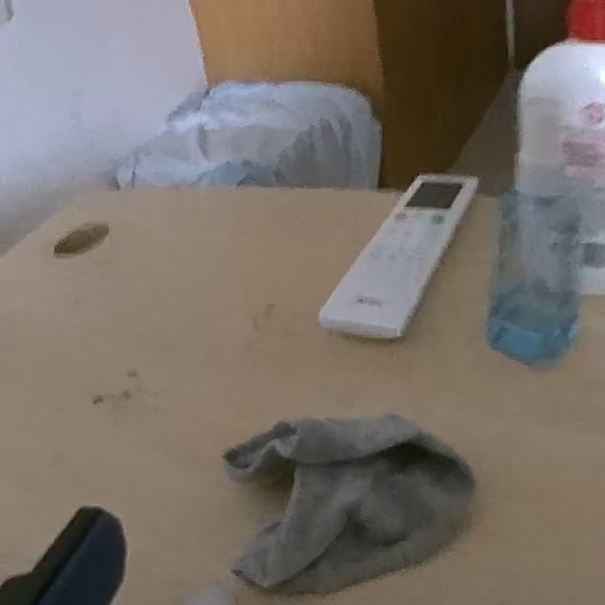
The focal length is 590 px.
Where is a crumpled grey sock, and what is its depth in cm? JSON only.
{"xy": [358, 502], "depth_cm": 20.3}
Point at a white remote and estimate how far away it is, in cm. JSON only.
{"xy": [401, 259], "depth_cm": 34.1}
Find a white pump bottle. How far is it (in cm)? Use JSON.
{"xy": [596, 154], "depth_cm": 26.5}
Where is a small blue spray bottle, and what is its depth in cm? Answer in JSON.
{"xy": [534, 278], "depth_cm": 26.1}
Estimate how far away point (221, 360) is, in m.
0.318
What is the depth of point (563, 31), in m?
3.223
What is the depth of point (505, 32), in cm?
319.0
